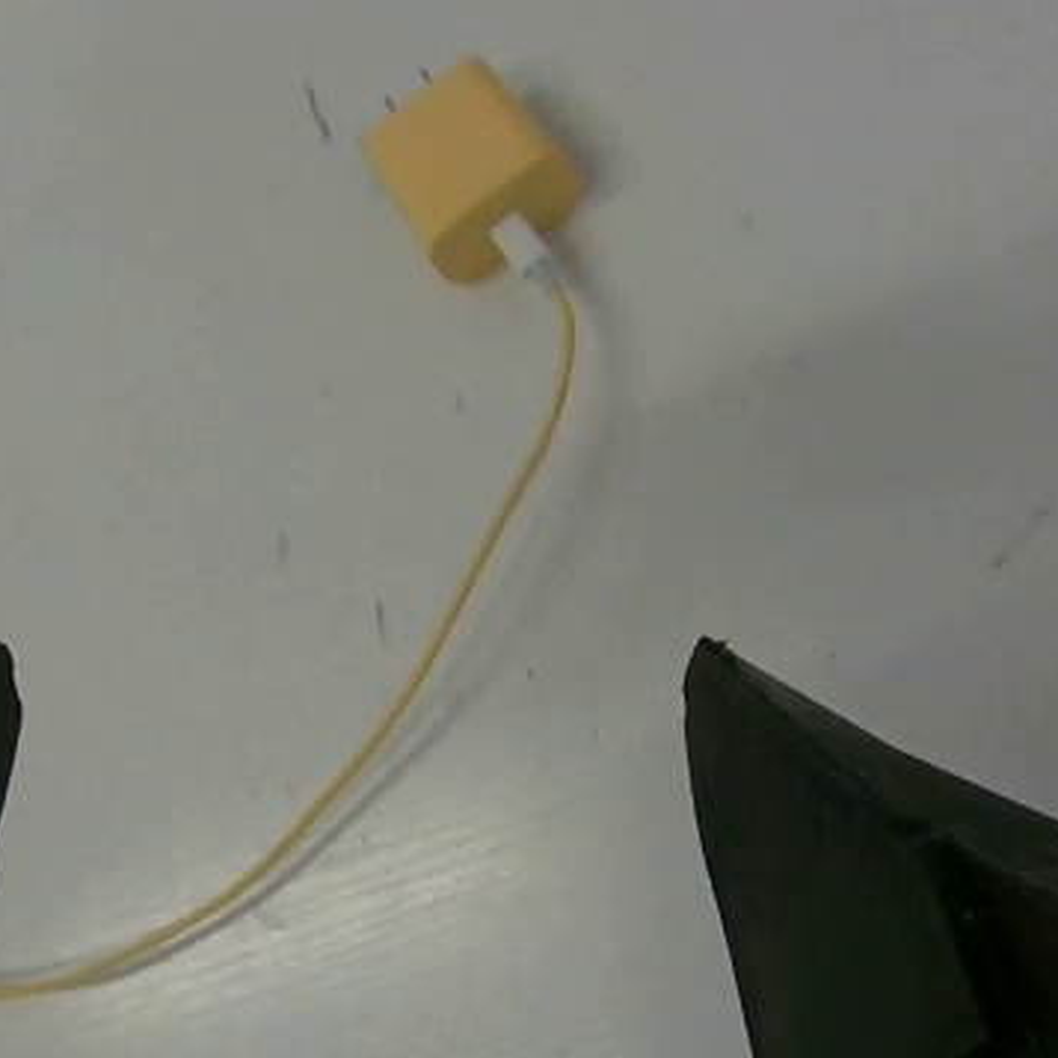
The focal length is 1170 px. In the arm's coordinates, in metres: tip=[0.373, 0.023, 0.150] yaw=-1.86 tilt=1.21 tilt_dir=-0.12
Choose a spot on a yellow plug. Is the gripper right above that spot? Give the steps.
Yellow plug: pixel (463, 161)
Going straight down, the gripper lands at: (613, 774)
Offset right in the image ≈ -0.024 m
Offset up in the image ≈ 0.153 m
Image right, in the arm's axes = (cos(yaw), sin(yaw)) = (cos(-1.86), sin(-1.86)) = (-0.285, -0.958)
Image up, in the arm's axes = (-sin(yaw), cos(yaw)) = (0.958, -0.285)
Move = offset right · image right + offset up · image up = -0.024 · (-0.285, -0.958) + 0.153 · (0.958, -0.285) = (0.153, -0.021) m
New position = tip + move = (0.373, 0.023) + (0.153, -0.021) = (0.526, 0.002) m
Distance to move = √(0.153² + (-0.021)²) = 0.154 m
Lined up (within 0.02 m)? 0.154 ≥ 0.02, so no
